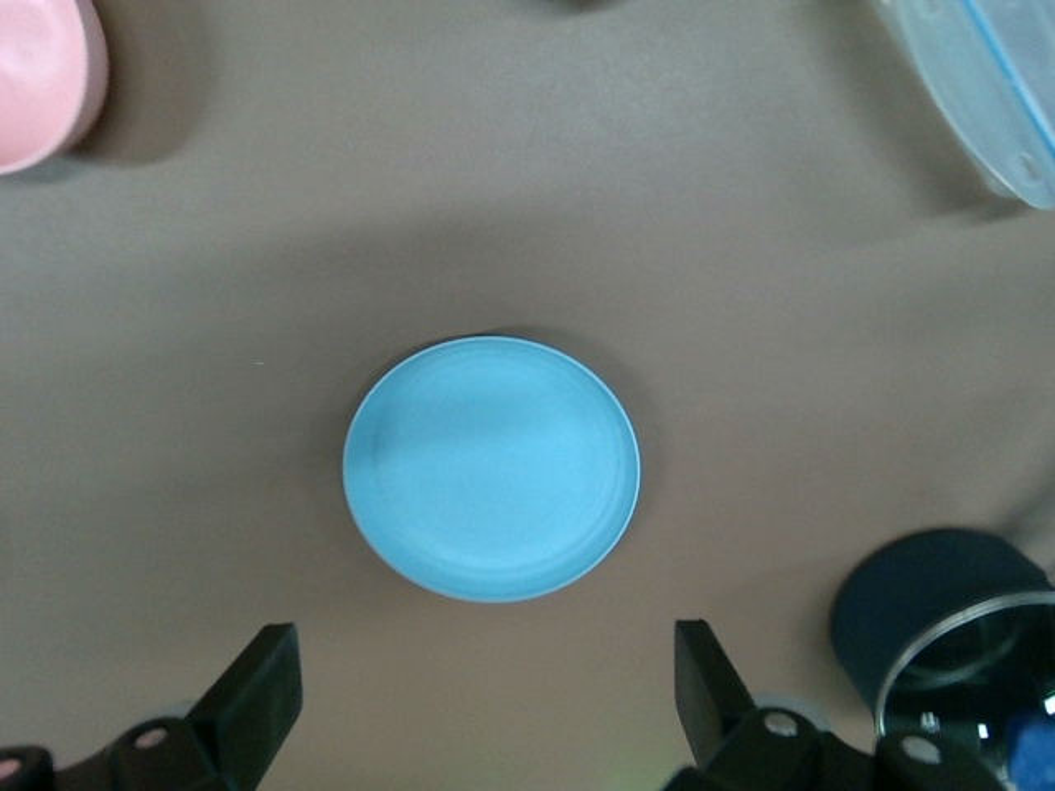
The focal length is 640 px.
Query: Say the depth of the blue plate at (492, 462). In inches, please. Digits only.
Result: 17.6
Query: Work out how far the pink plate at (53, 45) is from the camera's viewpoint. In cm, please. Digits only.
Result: 34.5
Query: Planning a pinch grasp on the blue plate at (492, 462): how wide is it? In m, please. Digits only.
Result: 0.204
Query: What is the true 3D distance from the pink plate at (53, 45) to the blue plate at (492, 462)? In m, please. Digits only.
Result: 0.347
